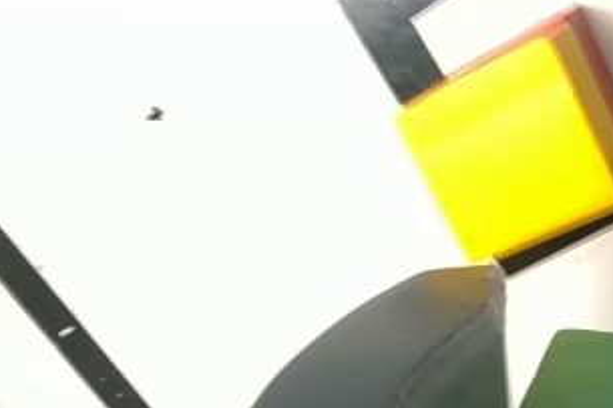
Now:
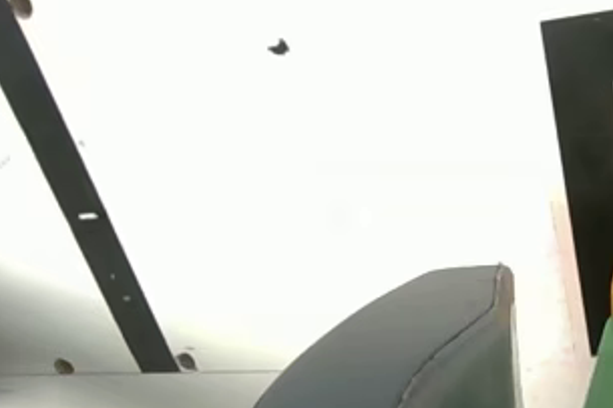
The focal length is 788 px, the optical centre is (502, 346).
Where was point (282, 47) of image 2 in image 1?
[157, 113]
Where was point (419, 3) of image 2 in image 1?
[240, 28]
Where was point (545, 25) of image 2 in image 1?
[341, 1]
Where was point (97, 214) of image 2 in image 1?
[73, 326]
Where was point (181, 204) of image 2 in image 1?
[131, 287]
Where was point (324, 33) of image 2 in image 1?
[182, 86]
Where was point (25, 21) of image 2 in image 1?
out of view
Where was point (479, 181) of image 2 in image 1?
[347, 158]
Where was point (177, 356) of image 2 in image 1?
out of view
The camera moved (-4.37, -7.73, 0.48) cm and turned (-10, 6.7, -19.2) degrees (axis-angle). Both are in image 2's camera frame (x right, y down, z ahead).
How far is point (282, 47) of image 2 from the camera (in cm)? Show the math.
Same point in image 1: (157, 113)
Lens distortion: small
With the camera's turn undone = (157, 113) rotated by (10, -6.7, 19.2) degrees = (144, -199)
Disparity in y = -199 - 47 = -246 px
Pixels from centre = -199 - 346 = -545 px
Depth = (focal length × move down - pixels from centre × move ahead) / disparity = (788 × (-7.73) - (-545) × 0.48) / (-246) = (-6091.24 - (-261.6)) / (-246) = -5829.64 / (-246) = 23.7 cm
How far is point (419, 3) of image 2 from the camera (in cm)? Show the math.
Same point in image 1: (240, 28)
Lens distortion: small
With the camera's turn undone = (240, 28) rotated by (10, -6.7, 19.2) degrees = (266, -261)
Disparity in y = -261 - 3 = -264 px
Pixels from centre = -261 - 346 = -607 px
Depth = (focal length × move down - pixels from centre × move ahead) / disparity = (788 × (-7.73) - (-607) × 0.48) / (-264) = (-6091.24 - (-291.36)) / (-264) = -5799.88 / (-264) = 22.0 cm
